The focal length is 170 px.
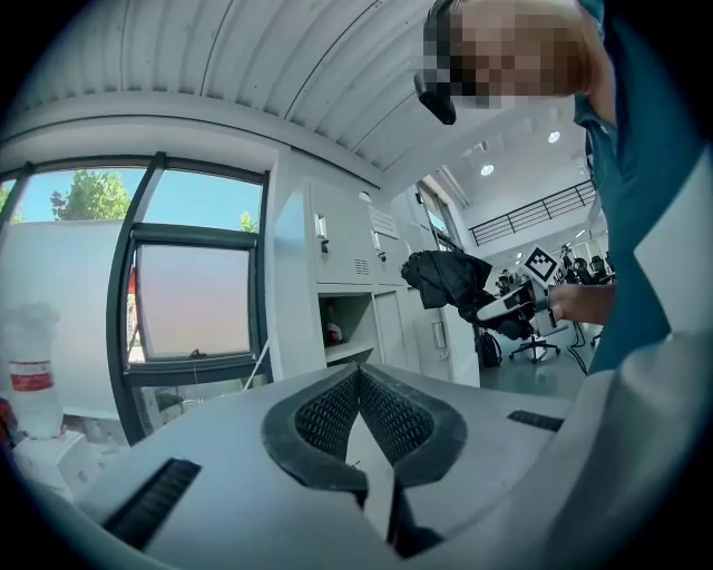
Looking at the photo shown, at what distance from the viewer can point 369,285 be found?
0.706 meters

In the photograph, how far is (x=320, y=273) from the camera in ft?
1.853

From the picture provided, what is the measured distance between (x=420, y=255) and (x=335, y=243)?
1.252 feet

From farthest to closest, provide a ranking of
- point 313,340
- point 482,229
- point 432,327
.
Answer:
point 482,229, point 432,327, point 313,340

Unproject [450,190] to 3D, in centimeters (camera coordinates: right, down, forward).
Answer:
(383.5, -377.6, 590.0)

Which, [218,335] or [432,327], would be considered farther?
[218,335]

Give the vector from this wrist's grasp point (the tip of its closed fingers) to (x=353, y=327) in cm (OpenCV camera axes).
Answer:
(-2.7, 17.7, 71.6)

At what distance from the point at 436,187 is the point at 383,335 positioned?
664.6cm

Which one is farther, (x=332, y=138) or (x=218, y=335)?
(x=332, y=138)

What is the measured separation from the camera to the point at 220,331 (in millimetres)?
979

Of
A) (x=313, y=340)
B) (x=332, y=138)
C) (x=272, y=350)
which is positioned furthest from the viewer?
(x=332, y=138)

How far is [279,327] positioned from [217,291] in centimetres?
67.3

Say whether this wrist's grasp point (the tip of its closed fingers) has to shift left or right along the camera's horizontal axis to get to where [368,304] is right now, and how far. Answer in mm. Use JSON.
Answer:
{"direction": "right", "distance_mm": 40}

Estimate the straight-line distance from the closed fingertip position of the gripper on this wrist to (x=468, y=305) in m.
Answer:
0.260

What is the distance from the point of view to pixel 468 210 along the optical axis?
256.27 inches

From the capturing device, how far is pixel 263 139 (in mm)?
1045

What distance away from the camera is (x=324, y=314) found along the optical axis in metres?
0.919

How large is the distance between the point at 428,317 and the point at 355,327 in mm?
362

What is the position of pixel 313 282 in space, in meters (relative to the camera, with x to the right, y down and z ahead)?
(-0.145, 0.000, 0.542)

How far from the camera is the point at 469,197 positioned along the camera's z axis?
20.788ft

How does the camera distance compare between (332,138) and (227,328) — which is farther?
(332,138)

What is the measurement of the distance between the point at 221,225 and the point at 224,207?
0.587 feet

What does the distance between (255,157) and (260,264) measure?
3.215ft

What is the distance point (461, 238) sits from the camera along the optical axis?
19.689 ft

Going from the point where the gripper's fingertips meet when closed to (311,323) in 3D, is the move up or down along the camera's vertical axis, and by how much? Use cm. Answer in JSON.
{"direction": "down", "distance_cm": 7.6}

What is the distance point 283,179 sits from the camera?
1101 mm

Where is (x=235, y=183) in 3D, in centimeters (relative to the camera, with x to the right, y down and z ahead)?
(-109.5, -89.3, 118.1)
